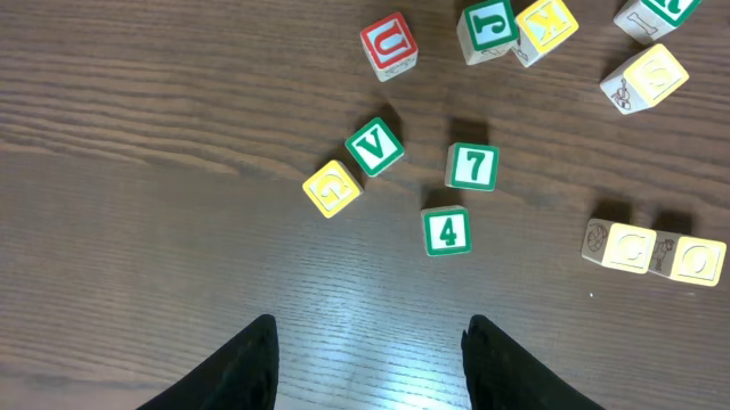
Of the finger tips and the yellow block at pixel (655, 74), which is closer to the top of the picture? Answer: the yellow block at pixel (655, 74)
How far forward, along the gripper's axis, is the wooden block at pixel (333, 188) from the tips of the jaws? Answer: around 16.4 centimetres
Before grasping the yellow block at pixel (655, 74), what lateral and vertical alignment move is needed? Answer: right 18.5 centimetres, then up 4.4 centimetres
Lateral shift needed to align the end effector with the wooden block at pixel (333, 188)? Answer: left 2.3 centimetres
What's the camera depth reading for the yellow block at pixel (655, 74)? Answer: around 23.5 centimetres
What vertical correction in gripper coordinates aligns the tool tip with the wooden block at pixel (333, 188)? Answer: down 3.0 centimetres
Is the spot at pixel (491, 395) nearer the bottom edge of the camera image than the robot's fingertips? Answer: yes
